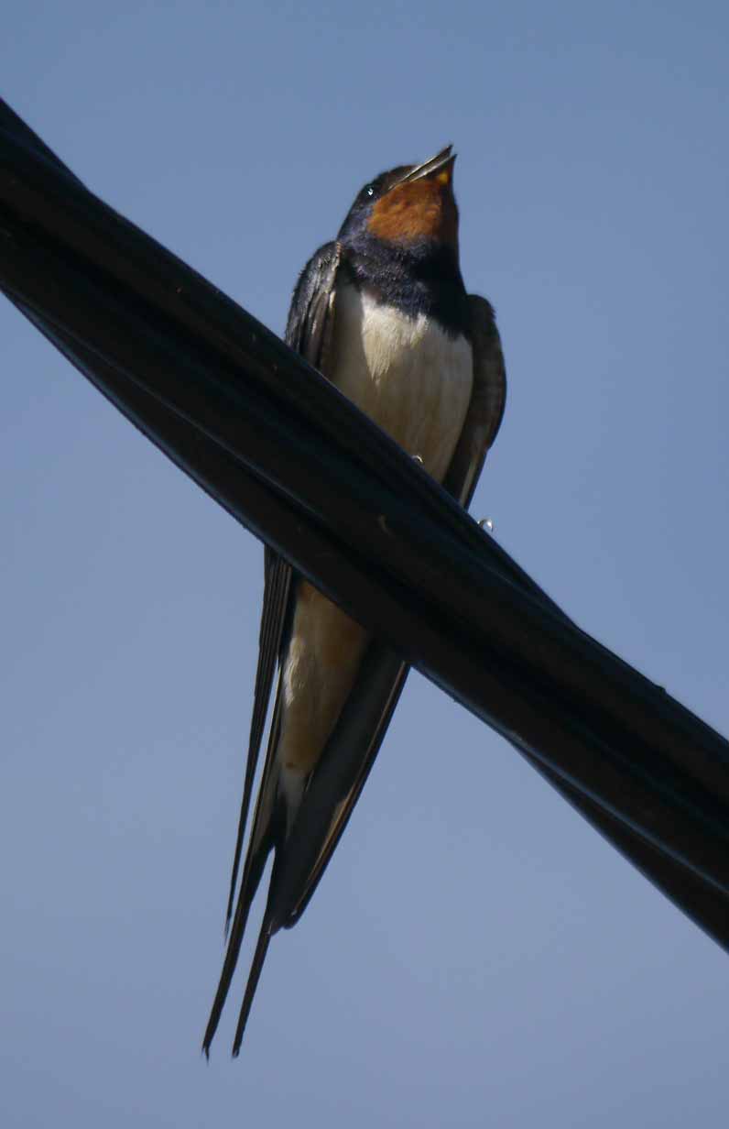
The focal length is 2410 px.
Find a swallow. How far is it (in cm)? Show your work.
Location: (311, 647)
Edge pixels: (237, 1054), (447, 146)
Apparent span = √((447 - 237)² + (1054 - 146)²) = 932 px
Real span ≈ 17.5 cm
Depth = focal length × real span / apparent span = 2410 × 17.5 / 932 = 45.3 cm
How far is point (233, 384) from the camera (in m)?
0.258
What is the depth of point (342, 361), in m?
0.455
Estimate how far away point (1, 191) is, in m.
0.254
